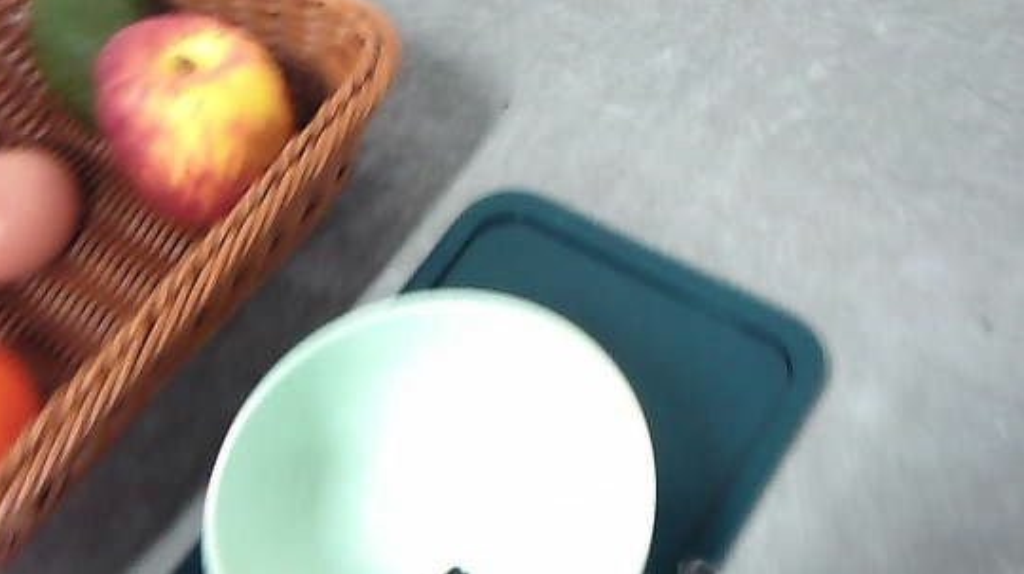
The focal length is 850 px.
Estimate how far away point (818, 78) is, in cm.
37.9
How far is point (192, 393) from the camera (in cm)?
34.2
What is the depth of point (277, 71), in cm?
32.9
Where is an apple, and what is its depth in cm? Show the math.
Pixel: (194, 107)
Edge pixels: (121, 173), (255, 39)
Size in pixels = √((255 - 121)² + (173 - 39)²) = 190 px
Real size ≈ 7.0 cm
Depth = focal length × real size / size in pixels = 850 × 7.0 / 190 = 31.3 cm
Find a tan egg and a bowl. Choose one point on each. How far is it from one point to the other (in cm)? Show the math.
Tan egg: at (16, 203), depth ≈ 33.4 cm
Bowl: at (450, 429), depth ≈ 30.3 cm
Gap across the image ≈ 19.3 cm
Depth gap = 33.4 - 30.3 = 3.1 cm
Total distance = √(gap across the image² + depth gap²) = √(19.3² + 3.1²) = 19.5 cm
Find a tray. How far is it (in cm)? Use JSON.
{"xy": [725, 372], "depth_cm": 32.4}
